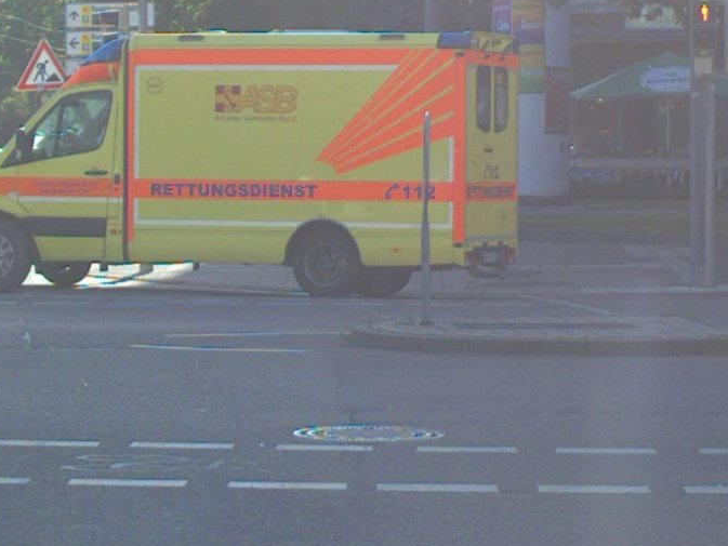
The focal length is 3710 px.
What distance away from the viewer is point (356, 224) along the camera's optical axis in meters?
38.0

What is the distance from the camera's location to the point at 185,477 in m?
16.9

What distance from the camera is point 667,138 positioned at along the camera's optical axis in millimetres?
77244

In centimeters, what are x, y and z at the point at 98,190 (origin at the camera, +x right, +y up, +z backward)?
(-278, 86, -3893)

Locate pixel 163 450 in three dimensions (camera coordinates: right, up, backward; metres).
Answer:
(-0.97, -0.86, -18.05)

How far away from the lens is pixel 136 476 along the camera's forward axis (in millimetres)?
16911

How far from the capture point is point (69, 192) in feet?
128

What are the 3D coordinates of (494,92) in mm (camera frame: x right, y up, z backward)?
(1322, 1820, -37443)

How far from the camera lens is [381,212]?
3781 cm

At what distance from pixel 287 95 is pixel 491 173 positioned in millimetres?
2442

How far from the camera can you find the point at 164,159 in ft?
127

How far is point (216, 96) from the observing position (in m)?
38.4

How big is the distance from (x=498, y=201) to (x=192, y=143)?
3294 mm

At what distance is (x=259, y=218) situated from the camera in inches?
1506
